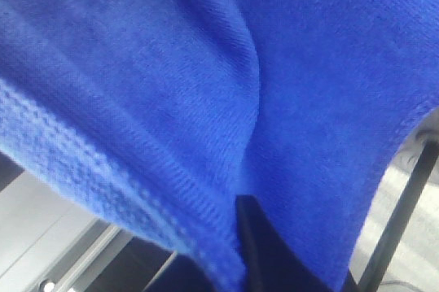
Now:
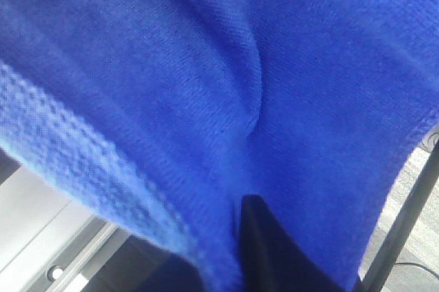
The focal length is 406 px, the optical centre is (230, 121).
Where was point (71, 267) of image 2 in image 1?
[63, 280]
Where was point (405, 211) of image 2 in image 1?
[388, 232]
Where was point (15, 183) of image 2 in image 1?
[15, 190]
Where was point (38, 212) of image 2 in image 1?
[35, 221]
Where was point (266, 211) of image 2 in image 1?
on the gripper
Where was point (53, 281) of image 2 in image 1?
out of view
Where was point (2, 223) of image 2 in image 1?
[0, 231]
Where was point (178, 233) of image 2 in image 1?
moved
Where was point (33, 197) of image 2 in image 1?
[32, 205]
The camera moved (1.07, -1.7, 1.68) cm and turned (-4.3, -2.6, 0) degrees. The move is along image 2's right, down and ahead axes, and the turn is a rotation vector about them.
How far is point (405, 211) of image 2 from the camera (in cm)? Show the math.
Same point in image 1: (388, 232)
Lens distortion: small
Without the rotation = (388, 232) rotated by (4.3, 2.6, 0) degrees = (407, 202)
Shift in y = 202 − 211 = -9 px, too small to triangulate
Depth by eye ≈ 81.8 cm
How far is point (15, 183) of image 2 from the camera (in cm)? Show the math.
Same point in image 1: (15, 190)
Lens distortion: small
Without the rotation = (15, 190) rotated by (4.3, 2.6, 0) degrees = (40, 158)
Shift in x = 40 − 15 = 25 px
Pixels from centre = 40 − 230 = -190 px
Depth = (focal length × move right − pixels from centre × move ahead) / shift = (406 × 1.07 − (-190) × 1.68) / 25 = (434.42 − (-319.2)) / 25 = 753.62 / 25 = 30.1 cm
